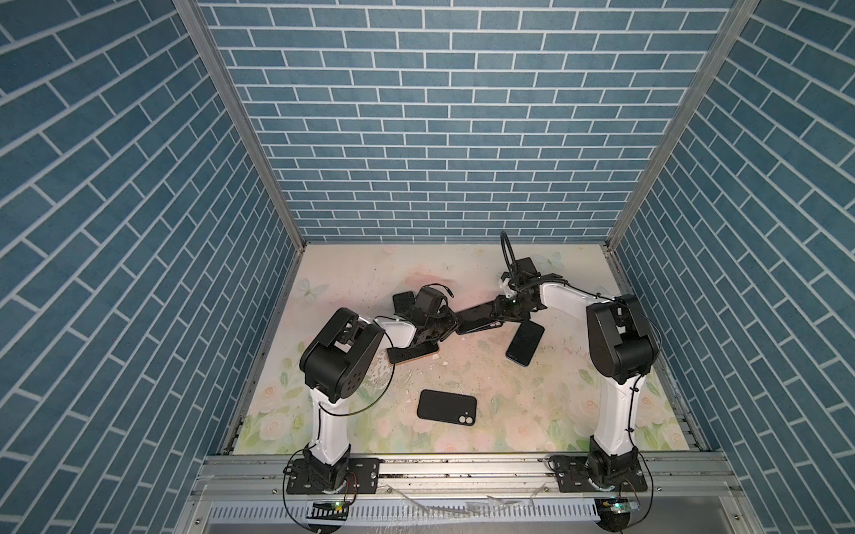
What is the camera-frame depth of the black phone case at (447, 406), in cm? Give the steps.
Edges: (418, 402), (476, 411)
True size ≈ 15.4 cm
Size in pixels = √((476 - 418)² + (411 - 402)²) = 59 px
Focal length ≈ 330 px
Distance = focal length · true size / size in pixels = 330 · 15.4 / 59 = 86.1 cm
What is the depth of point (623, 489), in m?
0.734
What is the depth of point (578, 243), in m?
1.274
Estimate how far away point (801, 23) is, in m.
0.617
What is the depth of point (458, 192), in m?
1.095
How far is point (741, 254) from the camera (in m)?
0.728
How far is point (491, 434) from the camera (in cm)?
81.6
